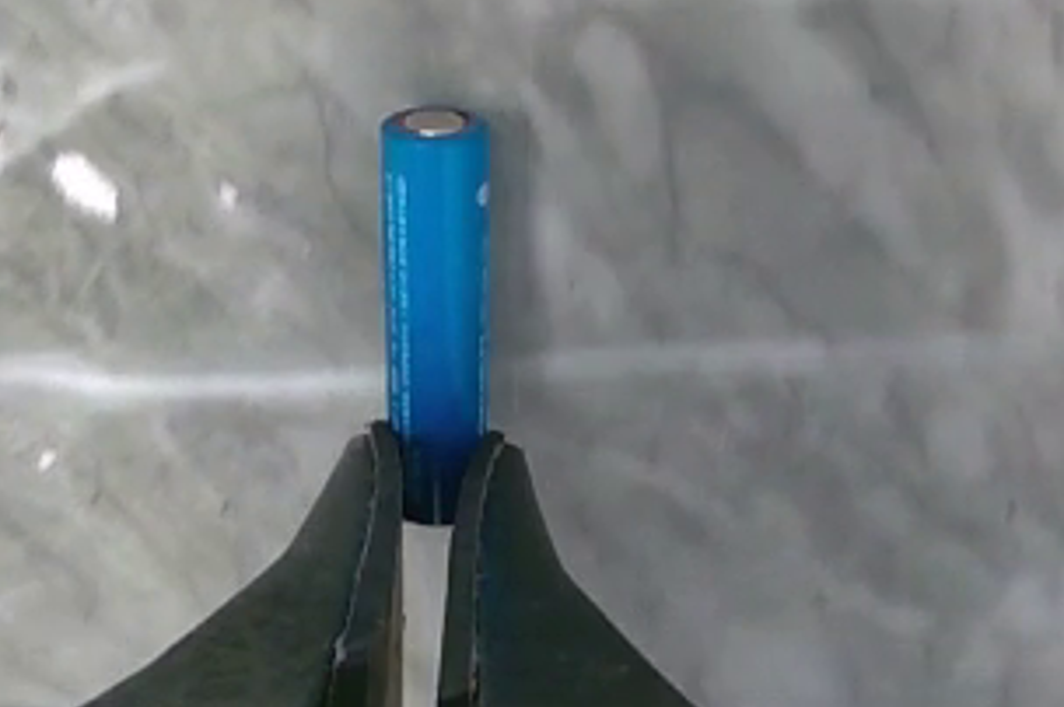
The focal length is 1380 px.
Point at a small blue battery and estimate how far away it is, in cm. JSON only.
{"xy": [435, 148], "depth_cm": 12.9}
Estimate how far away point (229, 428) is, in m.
0.160
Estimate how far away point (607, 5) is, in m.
0.130
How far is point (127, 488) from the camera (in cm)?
16.7
